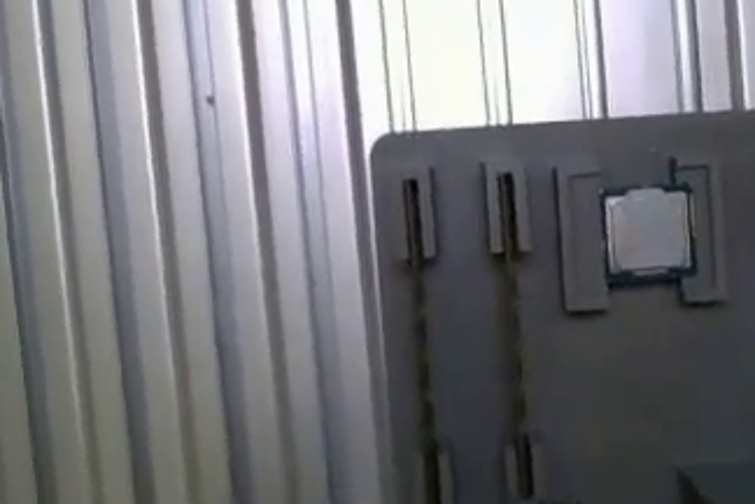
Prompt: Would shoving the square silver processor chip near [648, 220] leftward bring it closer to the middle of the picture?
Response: Yes

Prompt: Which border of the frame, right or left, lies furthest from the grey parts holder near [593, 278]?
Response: Left

